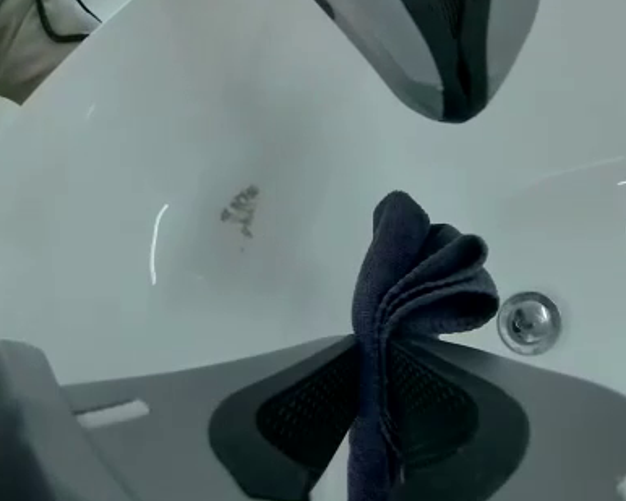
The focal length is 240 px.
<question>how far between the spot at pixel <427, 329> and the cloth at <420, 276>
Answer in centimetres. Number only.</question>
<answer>2.4</answer>
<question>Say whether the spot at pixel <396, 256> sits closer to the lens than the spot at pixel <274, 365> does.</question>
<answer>No.</answer>
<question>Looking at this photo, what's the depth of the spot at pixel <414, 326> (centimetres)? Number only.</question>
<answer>9.9</answer>
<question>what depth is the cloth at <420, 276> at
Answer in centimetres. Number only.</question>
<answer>9.8</answer>
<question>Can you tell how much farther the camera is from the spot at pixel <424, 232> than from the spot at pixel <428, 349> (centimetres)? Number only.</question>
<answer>2.0</answer>
